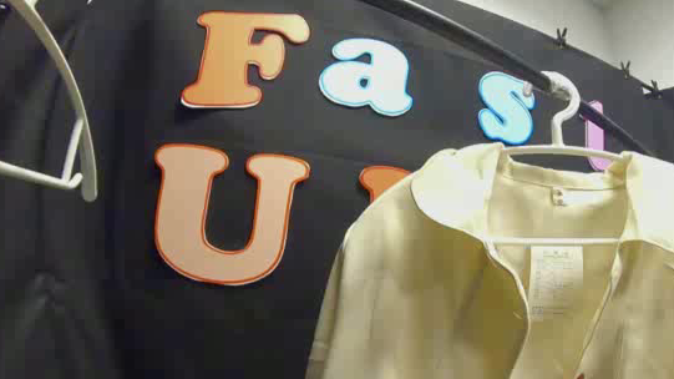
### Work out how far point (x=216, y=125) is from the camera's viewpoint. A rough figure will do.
0.85 meters

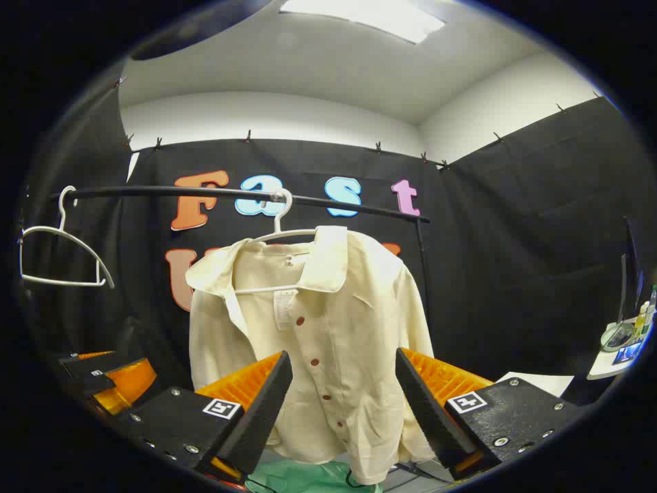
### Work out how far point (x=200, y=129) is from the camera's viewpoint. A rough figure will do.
1.36 meters

